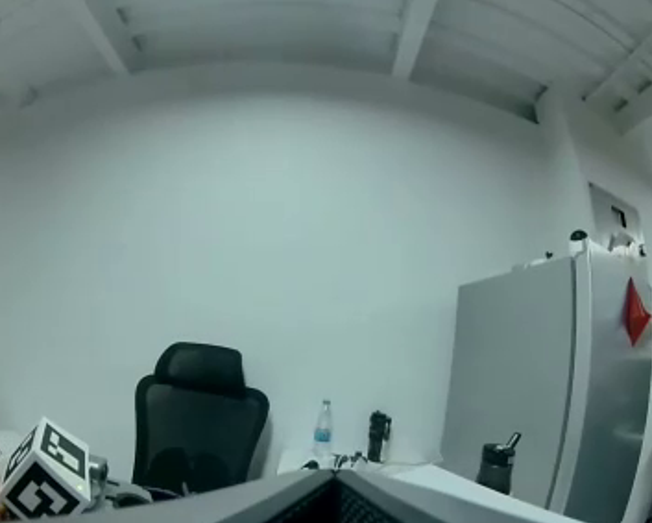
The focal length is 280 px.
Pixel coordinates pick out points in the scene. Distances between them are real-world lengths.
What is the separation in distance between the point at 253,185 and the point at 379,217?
57.4 cm

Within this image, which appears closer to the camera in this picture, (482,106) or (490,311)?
(490,311)

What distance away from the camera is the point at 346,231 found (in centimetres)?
121.2

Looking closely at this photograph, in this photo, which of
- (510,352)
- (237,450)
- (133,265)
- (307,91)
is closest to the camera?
(510,352)

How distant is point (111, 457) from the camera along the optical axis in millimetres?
868

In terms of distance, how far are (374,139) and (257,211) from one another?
26.15 inches

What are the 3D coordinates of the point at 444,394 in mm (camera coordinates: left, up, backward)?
(-499, -538, -1009)

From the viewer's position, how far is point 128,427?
0.92m

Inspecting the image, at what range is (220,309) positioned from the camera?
109.5 cm

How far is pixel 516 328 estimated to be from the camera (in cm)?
71.3

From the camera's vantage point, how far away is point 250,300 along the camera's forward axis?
43.72 inches

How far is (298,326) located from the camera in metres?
1.08

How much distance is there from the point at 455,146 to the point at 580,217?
28.52 inches

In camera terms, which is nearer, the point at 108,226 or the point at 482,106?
the point at 108,226

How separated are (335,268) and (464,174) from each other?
83.0 centimetres

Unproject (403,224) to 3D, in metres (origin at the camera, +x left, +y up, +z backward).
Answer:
(-0.340, 0.171, -1.234)

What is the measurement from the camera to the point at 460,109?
4.859 ft

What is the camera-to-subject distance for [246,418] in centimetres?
89.6

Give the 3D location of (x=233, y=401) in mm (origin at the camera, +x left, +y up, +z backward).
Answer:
(354, -508, -921)

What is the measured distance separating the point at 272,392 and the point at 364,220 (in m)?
0.82

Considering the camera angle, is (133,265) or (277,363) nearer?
(277,363)

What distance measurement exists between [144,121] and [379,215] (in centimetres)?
137.4

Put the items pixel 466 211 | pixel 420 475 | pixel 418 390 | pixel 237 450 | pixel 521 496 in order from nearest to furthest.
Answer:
pixel 420 475 < pixel 521 496 < pixel 237 450 < pixel 418 390 < pixel 466 211
